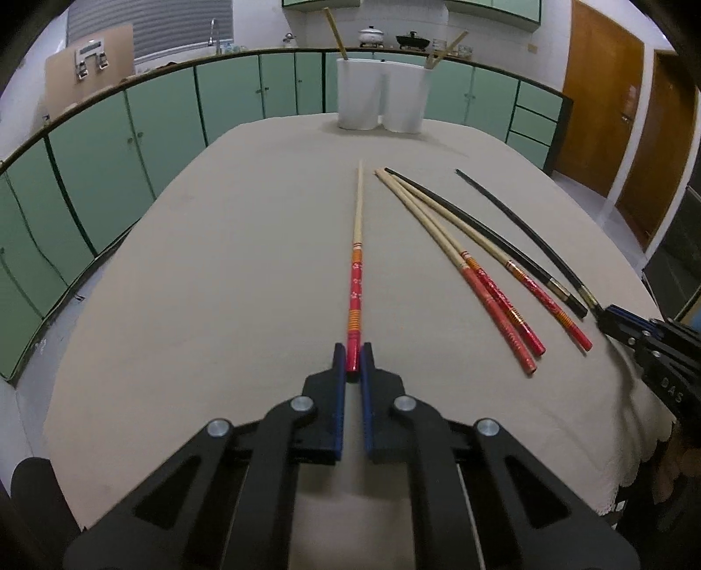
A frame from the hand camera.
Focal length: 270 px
- What's the camera depth reading for the spot at (280,247), in centimetres? Answer in a sentence.
- It's roughly 17.9 cm from the lens.
- Which is nearer in depth, the spot at (321,253) or the spot at (321,450)? Tell me briefly.
- The spot at (321,450).
- Tell me how far it is between the spot at (481,194) and the spot at (531,185). (in centimetres) Tell me briefly.
- 12.6 cm or so.
- camera to the spot at (394,87) longer than camera to the spot at (144,230)?
- Yes.
- Estimate, in the real 3D scene, the distance from the spot at (144,230) to the spot at (394,87). (in centimetres) Answer in a sentence.
- I get 39.3 cm.
- Where along the depth axis is the spot at (481,194), counting from the camera, in centimetres? Answer in a sentence.
- It's 24.9 cm away.
